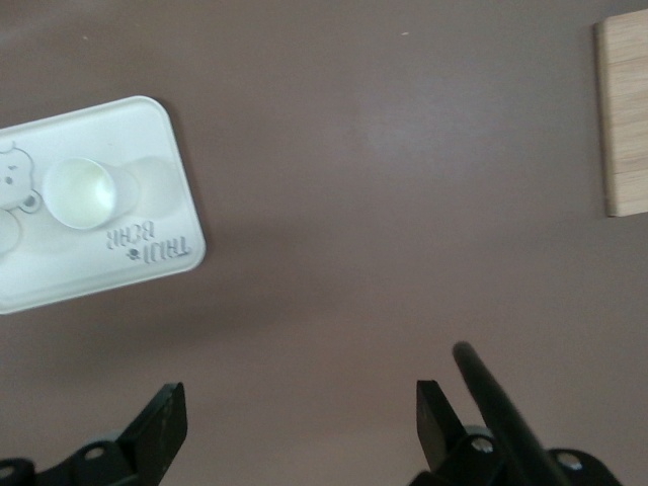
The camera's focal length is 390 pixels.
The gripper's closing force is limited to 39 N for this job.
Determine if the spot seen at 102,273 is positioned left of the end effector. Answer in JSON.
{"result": true}
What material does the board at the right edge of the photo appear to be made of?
It appears to be made of light-coloured wood.
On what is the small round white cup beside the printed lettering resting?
It is resting on a white tray with rounded corners.
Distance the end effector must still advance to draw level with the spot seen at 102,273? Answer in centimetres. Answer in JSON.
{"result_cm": 35.0}
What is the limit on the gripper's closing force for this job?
The closing force is limited to 39 N.
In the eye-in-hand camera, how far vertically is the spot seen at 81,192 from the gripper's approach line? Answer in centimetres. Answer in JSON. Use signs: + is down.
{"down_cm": -8.6}
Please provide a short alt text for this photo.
Robot gripper above a brown tabletop
